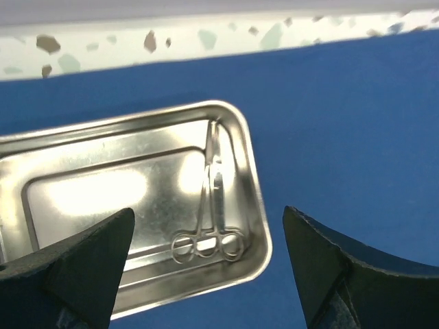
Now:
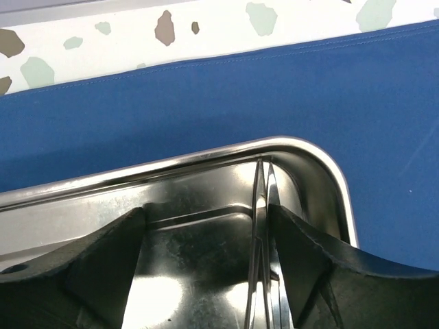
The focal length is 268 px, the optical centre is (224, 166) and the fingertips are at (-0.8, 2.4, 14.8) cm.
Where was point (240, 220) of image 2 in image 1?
[196, 154]
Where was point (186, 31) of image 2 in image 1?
[163, 43]
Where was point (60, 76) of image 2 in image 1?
[83, 67]
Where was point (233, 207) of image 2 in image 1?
[191, 146]
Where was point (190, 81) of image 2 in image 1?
[165, 73]
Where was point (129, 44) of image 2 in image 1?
[128, 49]
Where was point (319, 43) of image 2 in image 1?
[238, 55]
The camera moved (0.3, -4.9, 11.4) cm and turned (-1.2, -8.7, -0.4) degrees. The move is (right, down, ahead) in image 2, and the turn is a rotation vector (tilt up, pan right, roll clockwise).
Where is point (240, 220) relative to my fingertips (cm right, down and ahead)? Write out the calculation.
Same point in image 1: (196, 154)
Lens distortion: small
Corrected for the turn = (196, 154) rotated by (1.2, 8.7, 0.4) degrees = (237, 148)
Disparity in y = 148 − 220 = -72 px
Pixels from centre = 148 − 166 = -18 px
Depth = (focal length × move down − pixels from centre × move ahead) / disparity = (268 × (-4.9) − (-18) × 11.4) / (-72) = (-1313.2 − (-205.2)) / (-72) = -1108 / (-72) = 15.4 cm
Right of the camera = (x − centre x) × depth / focal length = (240 − 224) × 15.4 / 268 = 0.9 cm
Down from the camera = (y − centre y) × depth / focal length = (220 − 166) × 15.4 / 268 = 3.1 cm
From the fingertips = (right, down, depth) − fingertips = (0.9, 3.1, 15.4) − (-0.8, 2.4, 14.8) = (1.7, 0.7, 0.6) cm
Between the fingers? yes
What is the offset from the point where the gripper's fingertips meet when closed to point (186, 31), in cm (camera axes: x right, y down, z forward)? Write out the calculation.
Same point in image 1: (163, 43)
Lens distortion: small
Corrected for the turn = (163, 43) rotated by (1.2, 8.7, 0.4) degrees = (205, 39)
Disparity in x = 205 − 186 = 19 px
Pixels from centre = 205 − 224 = -19 px
Depth = (focal length × move right − pixels from centre × move ahead) / disparity = (268 × 0.3 − (-19) × 11.4) / 19 = (80.4 − (-216.6)) / 19 = 297 / 19 = 15.6 cm
Right of the camera = (x − centre x) × depth / focal length = (186 − 224) × 15.6 / 268 = -2.2 cm
Down from the camera = (y − centre y) × depth / focal length = (31 − 166) × 15.6 / 268 = -7.9 cm
From the fingertips = (right, down, depth) − fingertips = (-2.2, -7.9, 15.6) − (-0.8, 2.4, 14.8) = (-1.4, -10.3, 0.8) cm
Between the fingers? no
